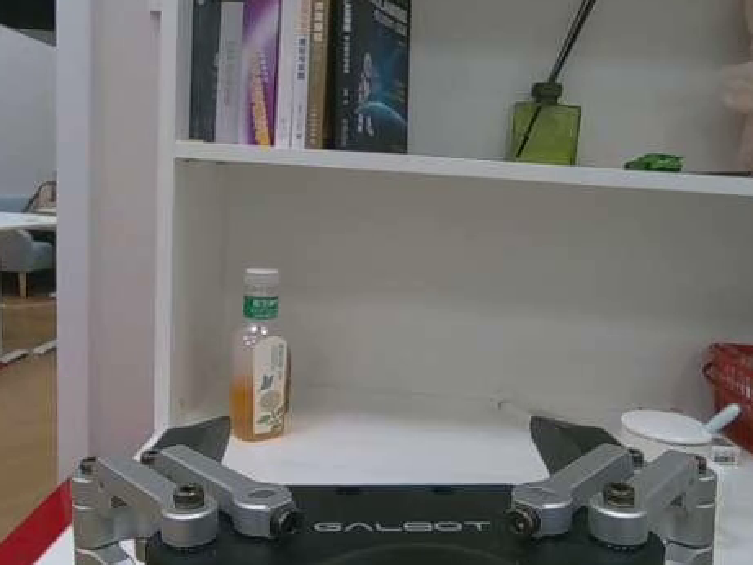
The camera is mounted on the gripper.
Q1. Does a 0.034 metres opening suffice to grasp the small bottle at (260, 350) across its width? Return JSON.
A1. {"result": false}

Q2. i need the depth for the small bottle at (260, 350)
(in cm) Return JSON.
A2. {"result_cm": 71.9}

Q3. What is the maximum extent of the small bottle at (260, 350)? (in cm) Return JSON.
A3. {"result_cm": 19.7}

